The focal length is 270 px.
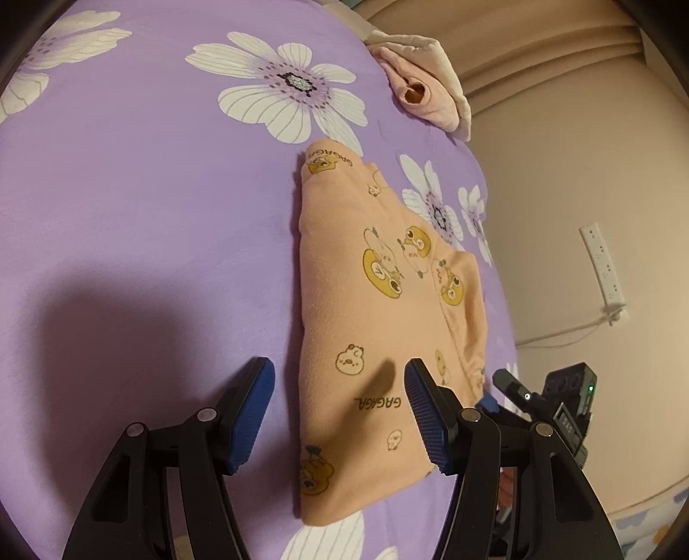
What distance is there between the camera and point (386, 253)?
16.6 centimetres

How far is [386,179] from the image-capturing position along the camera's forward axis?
296 millimetres

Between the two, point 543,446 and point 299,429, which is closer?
point 543,446

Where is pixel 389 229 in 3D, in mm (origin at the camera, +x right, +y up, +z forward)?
(35, 50, 196)

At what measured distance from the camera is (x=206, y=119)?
5.24 inches

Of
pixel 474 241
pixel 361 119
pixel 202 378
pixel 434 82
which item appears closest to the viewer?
pixel 202 378

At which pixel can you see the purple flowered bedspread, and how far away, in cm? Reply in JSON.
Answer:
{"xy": [142, 207], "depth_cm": 9.3}

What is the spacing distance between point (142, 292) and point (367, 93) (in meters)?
0.419

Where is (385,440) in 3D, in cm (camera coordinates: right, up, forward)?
(2.2, -7.6, 12.4)

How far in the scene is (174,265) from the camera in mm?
101

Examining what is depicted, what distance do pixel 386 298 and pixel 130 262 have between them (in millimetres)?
128

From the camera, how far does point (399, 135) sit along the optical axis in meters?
0.373

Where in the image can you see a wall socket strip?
(603,267)

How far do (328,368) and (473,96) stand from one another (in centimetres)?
161.8

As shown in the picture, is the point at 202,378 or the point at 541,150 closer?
the point at 202,378

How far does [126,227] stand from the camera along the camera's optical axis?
0.281ft

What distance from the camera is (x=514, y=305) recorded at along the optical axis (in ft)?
3.026

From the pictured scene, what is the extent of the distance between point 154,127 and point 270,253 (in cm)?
11.1

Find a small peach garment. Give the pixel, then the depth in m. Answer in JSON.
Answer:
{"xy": [379, 310], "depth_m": 0.137}

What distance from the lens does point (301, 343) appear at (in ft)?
0.446
